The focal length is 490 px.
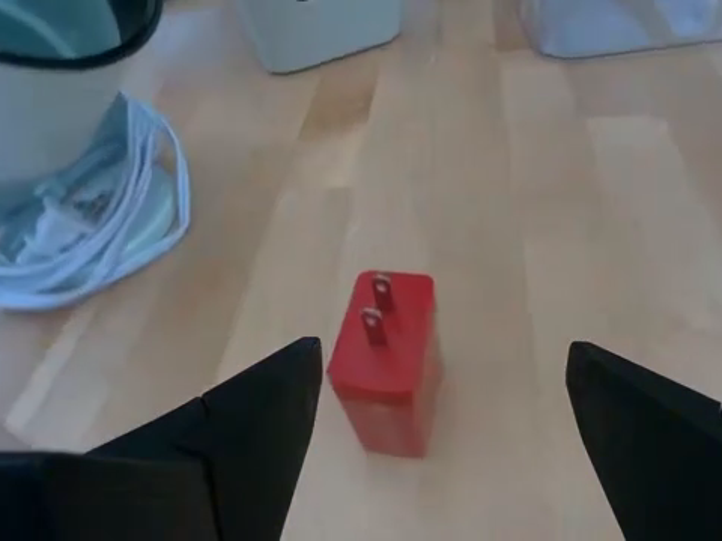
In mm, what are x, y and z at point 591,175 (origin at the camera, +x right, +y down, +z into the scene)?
(130, -54, 264)

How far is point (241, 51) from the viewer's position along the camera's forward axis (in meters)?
0.45

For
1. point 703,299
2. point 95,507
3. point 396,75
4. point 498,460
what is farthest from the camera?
point 396,75

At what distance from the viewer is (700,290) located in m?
0.20

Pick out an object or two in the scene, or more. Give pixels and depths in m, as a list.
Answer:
- block [390, 361]: 0.148 m

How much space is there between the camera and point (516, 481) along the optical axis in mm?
168

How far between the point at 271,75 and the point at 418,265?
0.25 metres

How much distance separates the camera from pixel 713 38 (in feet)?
1.10

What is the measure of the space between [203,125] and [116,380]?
8.46 inches

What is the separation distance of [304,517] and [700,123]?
303mm

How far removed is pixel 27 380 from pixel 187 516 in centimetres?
23.2

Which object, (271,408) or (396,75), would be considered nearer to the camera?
(271,408)

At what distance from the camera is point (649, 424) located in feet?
0.24

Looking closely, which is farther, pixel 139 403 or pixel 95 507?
pixel 139 403

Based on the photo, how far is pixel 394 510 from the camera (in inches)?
6.70

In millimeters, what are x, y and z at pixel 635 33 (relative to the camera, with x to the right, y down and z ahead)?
(200, -173, 340)

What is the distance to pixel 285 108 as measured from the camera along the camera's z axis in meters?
0.37

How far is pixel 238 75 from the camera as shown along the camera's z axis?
422mm
